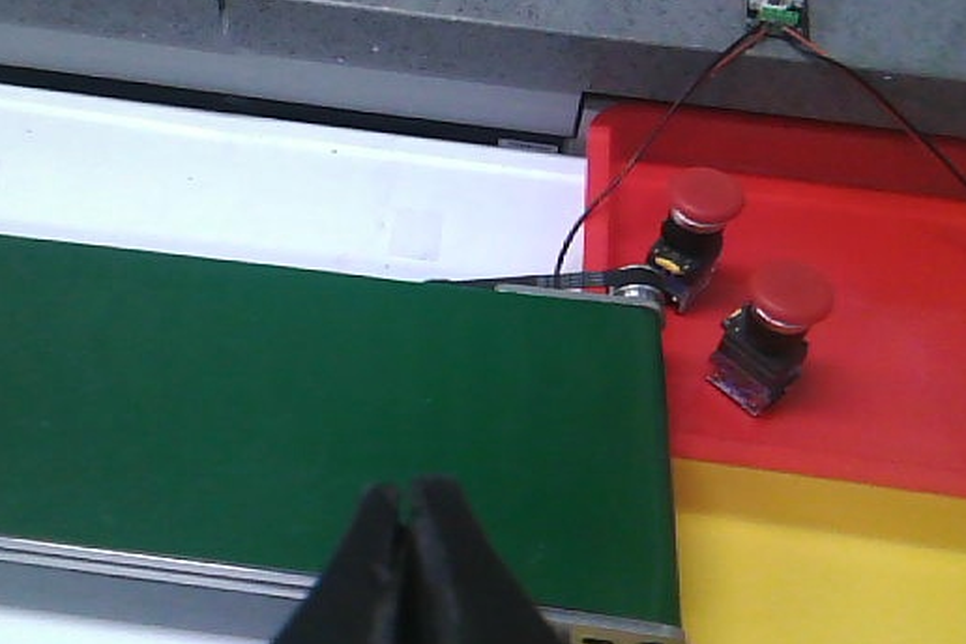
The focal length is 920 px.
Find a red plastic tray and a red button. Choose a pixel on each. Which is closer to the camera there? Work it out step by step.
Red plastic tray: at (901, 399), depth ≈ 47.9 cm
Red button: at (792, 294), depth ≈ 42.2 cm
Comparison: 42.2 < 47.9
Answer: red button
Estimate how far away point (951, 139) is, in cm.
54.2
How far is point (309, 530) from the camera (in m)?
0.351
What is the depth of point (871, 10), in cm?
54.8
